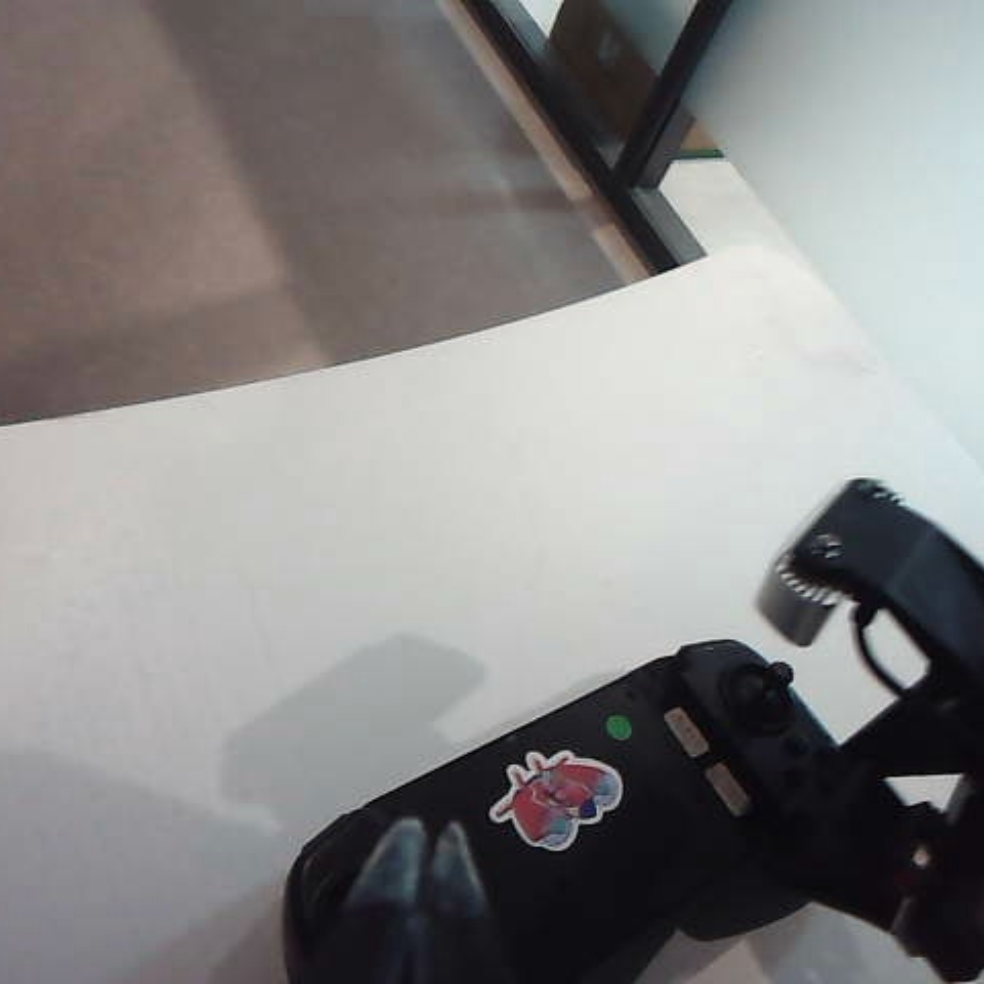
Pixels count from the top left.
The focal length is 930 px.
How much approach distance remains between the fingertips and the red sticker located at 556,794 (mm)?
Approximately 175 mm.

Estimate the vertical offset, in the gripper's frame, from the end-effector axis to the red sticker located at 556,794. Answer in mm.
Down: 176 mm.

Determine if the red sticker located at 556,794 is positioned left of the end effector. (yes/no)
No.

